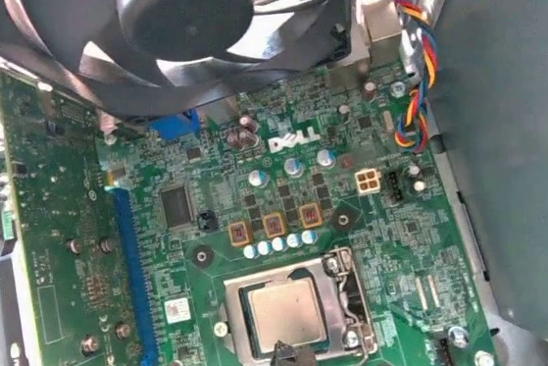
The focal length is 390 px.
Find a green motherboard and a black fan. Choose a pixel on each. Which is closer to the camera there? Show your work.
Green motherboard: at (297, 232), depth ≈ 19.4 cm
Black fan: at (151, 36), depth ≈ 10.8 cm
Depths: 10.8 < 19.4
Answer: black fan
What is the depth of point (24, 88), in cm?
16.5
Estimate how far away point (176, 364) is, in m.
0.196
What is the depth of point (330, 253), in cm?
18.8
